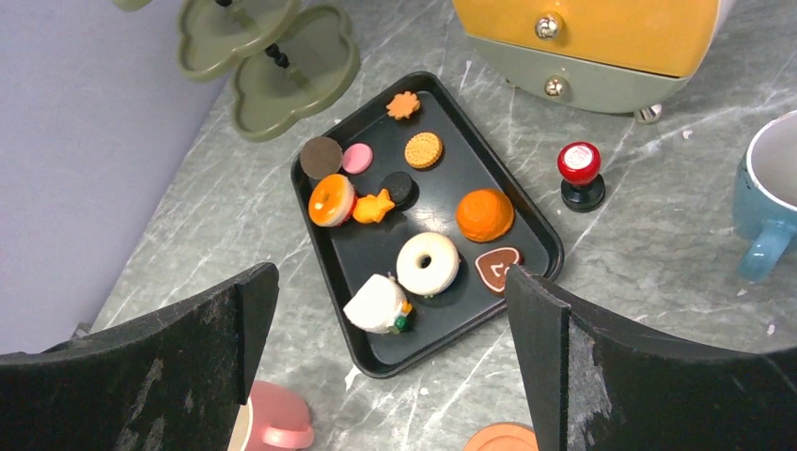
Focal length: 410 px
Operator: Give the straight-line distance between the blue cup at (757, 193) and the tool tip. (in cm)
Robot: roughly 27 centimeters
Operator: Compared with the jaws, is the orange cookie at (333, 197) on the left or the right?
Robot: left
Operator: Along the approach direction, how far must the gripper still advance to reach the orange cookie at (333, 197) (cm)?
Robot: roughly 27 centimeters
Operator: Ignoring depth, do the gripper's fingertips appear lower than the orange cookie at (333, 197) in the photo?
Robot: yes
